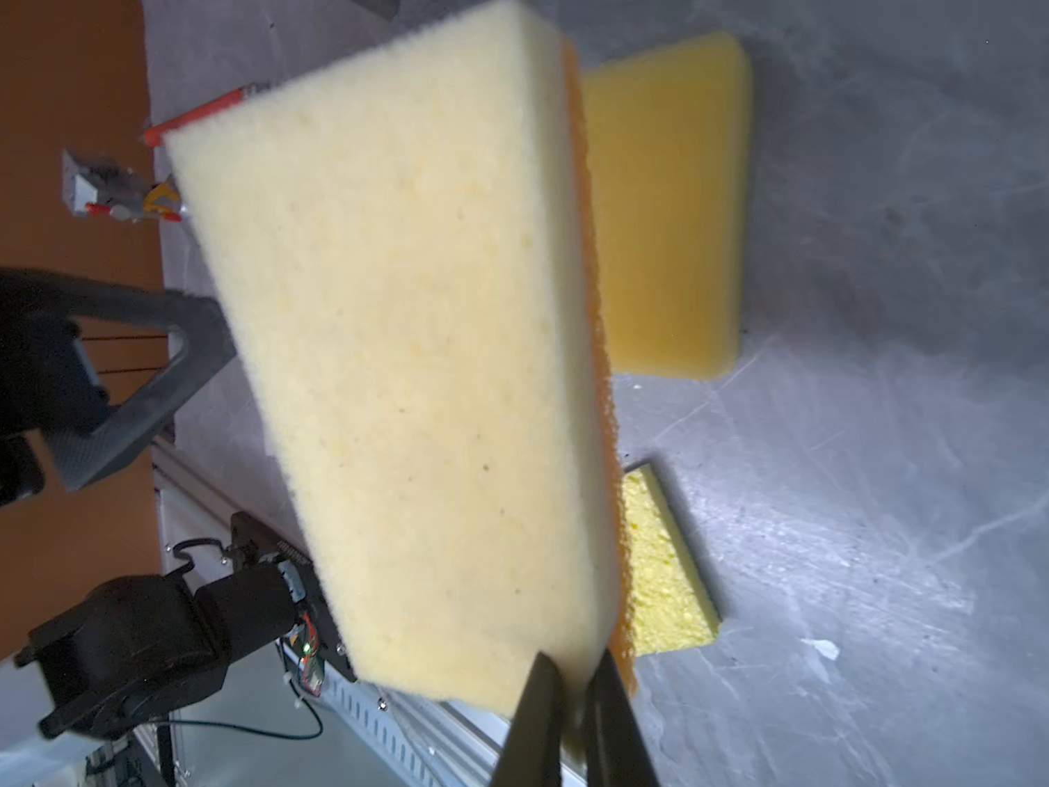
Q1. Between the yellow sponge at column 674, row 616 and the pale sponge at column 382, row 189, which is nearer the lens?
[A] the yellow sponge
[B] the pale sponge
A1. [B] the pale sponge

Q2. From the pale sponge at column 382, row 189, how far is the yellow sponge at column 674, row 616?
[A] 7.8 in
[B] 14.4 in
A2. [A] 7.8 in

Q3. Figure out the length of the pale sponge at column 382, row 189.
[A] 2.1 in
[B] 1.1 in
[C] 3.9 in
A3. [C] 3.9 in

